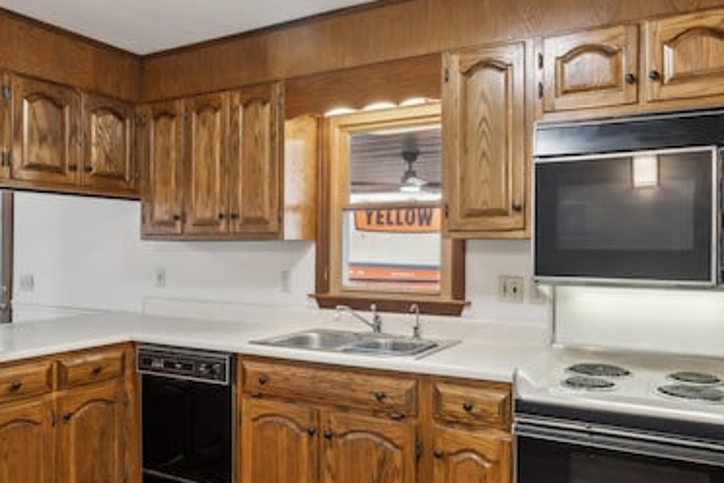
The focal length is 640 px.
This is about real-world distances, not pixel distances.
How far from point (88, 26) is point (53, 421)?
1917 mm

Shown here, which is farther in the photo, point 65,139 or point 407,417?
point 65,139

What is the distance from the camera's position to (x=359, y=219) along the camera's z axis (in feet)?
11.0

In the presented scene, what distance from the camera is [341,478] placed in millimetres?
2507

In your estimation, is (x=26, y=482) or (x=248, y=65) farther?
(x=248, y=65)

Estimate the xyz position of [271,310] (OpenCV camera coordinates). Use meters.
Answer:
(-0.49, 0.38, 3.49)

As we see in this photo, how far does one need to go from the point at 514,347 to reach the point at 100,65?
2.61m

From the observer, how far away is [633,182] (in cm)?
222

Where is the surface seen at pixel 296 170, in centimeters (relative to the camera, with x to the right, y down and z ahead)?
(-33, -36, 324)

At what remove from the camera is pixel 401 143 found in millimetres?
3201

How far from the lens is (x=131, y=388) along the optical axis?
313 cm

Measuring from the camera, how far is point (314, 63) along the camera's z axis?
3.06 m

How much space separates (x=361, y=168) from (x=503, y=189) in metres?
0.98

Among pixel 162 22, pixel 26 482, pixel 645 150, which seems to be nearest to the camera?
pixel 645 150

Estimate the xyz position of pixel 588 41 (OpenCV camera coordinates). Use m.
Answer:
(0.85, -0.75, 2.39)

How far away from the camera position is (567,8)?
96.4 inches

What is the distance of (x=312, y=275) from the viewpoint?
3.38 meters

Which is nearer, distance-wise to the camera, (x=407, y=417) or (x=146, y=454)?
(x=407, y=417)

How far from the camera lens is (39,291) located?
14.5 feet

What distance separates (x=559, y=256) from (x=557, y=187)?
0.83ft

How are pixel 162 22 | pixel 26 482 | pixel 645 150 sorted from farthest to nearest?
pixel 162 22, pixel 26 482, pixel 645 150

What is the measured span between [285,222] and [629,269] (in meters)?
1.63

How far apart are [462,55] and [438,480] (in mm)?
1679
